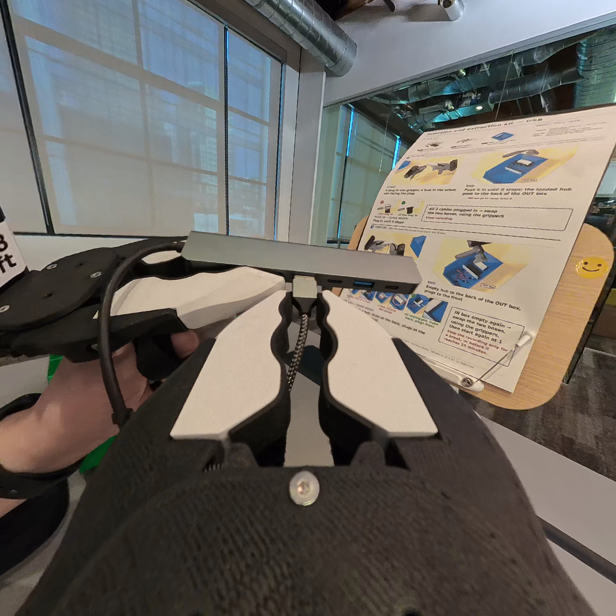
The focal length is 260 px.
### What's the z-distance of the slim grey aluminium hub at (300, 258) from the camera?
Around 0.15 m.

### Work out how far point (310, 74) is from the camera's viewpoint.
Around 3.02 m.

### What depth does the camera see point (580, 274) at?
Around 0.29 m.

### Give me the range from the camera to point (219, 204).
Around 2.98 m.

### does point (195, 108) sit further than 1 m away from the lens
Yep.

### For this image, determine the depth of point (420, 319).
Around 0.39 m.

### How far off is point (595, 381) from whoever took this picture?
Around 2.15 m.

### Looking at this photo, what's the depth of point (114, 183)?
Around 2.27 m.

